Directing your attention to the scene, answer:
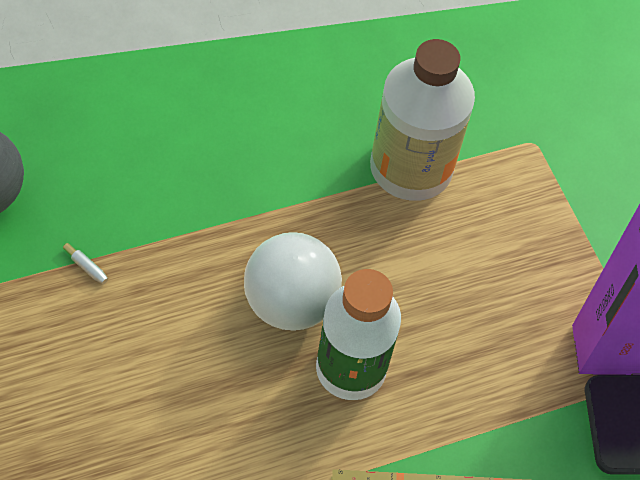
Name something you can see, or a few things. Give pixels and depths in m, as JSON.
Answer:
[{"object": "bottle", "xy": [358, 336], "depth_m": 0.762}]

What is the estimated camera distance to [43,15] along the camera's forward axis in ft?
6.32

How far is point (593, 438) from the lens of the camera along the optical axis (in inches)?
32.59

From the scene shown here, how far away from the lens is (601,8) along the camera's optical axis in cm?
103.0

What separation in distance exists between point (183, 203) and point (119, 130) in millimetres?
81

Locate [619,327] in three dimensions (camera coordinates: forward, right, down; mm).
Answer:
(794, 193, 56)

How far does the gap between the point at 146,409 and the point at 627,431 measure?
32.3 cm

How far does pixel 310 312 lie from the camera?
0.82 meters

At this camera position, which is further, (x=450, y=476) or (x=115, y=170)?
(x=115, y=170)

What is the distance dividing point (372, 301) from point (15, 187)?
0.28m

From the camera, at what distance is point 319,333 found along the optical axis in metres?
0.86

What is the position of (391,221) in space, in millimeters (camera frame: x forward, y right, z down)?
(909, 53, -14)

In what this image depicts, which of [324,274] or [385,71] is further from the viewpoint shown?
[385,71]

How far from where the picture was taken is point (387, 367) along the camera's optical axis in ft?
2.69

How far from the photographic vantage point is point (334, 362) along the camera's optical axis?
79.6 centimetres

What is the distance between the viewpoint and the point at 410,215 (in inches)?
35.94

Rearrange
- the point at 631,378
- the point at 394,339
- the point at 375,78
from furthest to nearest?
1. the point at 375,78
2. the point at 631,378
3. the point at 394,339

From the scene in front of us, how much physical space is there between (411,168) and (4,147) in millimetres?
285
